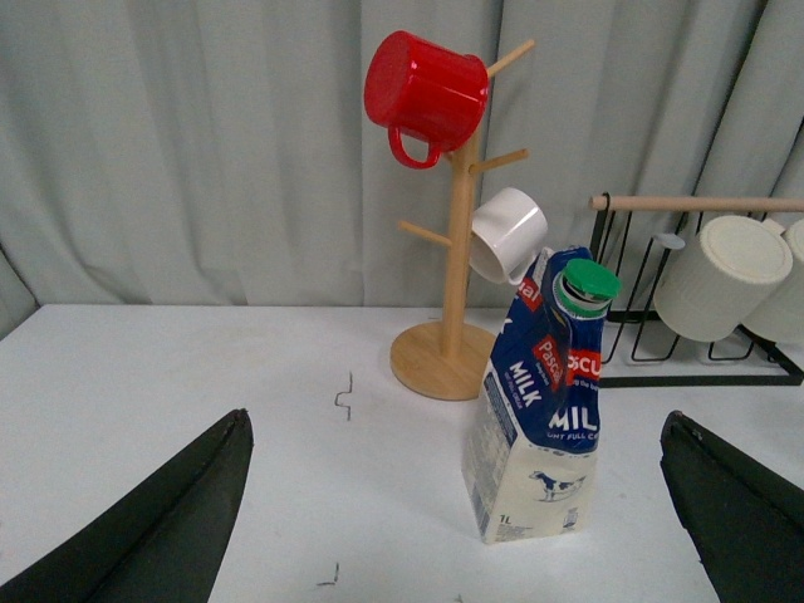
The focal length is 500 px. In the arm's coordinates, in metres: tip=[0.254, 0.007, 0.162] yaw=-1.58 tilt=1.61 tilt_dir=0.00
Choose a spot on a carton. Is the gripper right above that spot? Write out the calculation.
Carton: pixel (540, 415)
Spot straight below the gripper: below the picture
Offset right in the picture ~ 0.080 m
Offset up in the picture ~ 0.159 m
Picture right, in the arm's axes = (cos(yaw), sin(yaw)) = (cos(-1.58), sin(-1.58)) = (-0.009, -1.000)
Picture up, in the arm's axes = (-sin(yaw), cos(yaw)) = (1.000, -0.009)
Move = offset right * picture right + offset up * picture up = 0.080 * (-0.009, -1.000) + 0.159 * (1.000, -0.009) = (0.158, -0.081) m
Goal = tip + move = (0.254, 0.007) + (0.158, -0.081) = (0.412, -0.074) m
Distance to move = sqrt(0.158**2 + (-0.081)**2) = 0.178 m
Lined up (within 0.02 m)? 0.178 >= 0.02, so no
